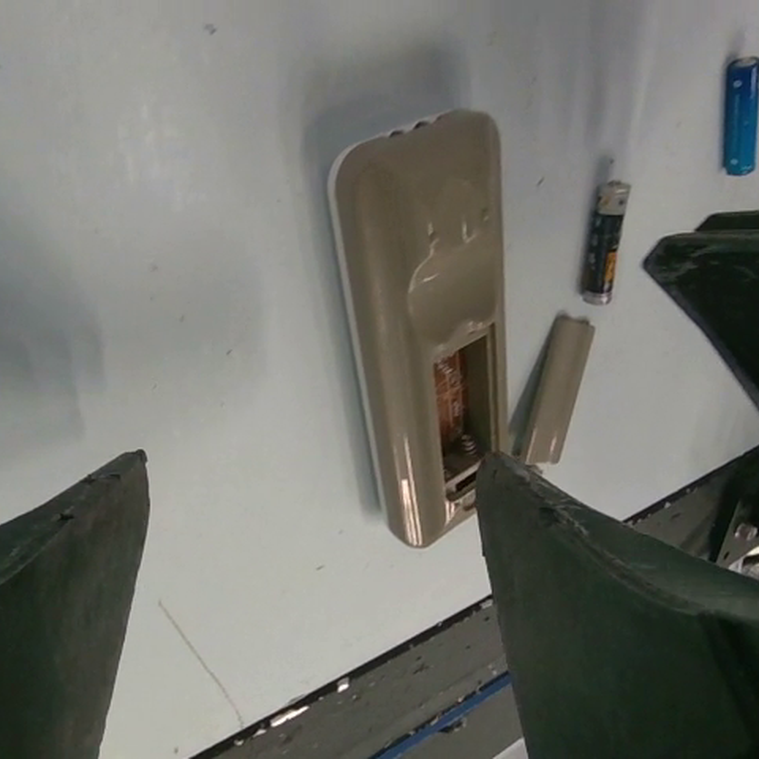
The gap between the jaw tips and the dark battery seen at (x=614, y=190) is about 0.149 meters.
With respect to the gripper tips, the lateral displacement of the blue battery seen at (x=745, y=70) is 0.154 meters right.
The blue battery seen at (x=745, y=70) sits 0.241 meters from the camera.
